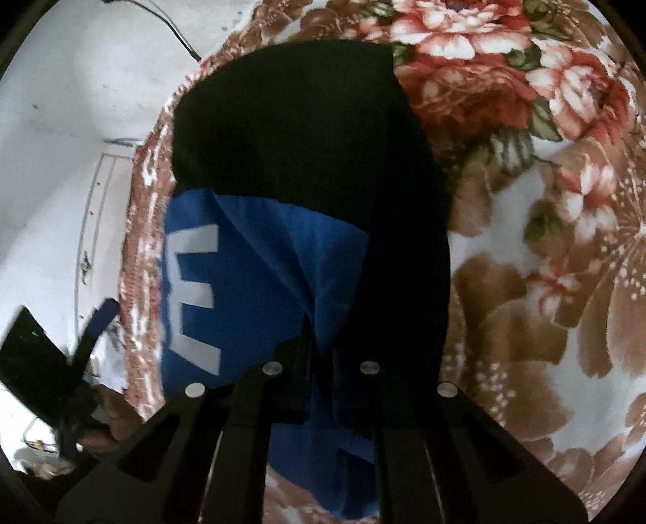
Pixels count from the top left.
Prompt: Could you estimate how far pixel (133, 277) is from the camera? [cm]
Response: Roughly 68.5cm.

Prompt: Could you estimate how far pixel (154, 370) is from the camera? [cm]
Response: Roughly 49.1cm.

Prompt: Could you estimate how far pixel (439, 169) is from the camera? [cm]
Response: Roughly 16.9cm.

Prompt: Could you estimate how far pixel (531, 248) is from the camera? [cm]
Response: Roughly 12.3cm.

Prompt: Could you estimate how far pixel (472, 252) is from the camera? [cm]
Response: Roughly 15.0cm.

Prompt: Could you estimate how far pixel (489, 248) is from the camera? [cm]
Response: Roughly 14.2cm.

